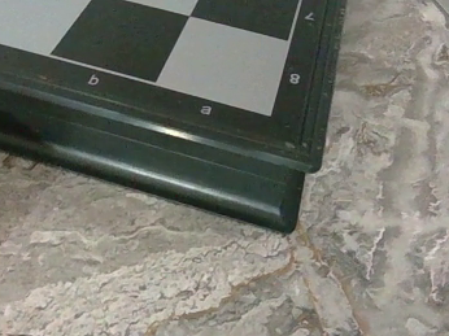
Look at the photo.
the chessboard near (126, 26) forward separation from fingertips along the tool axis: 12 cm
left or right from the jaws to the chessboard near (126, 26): left
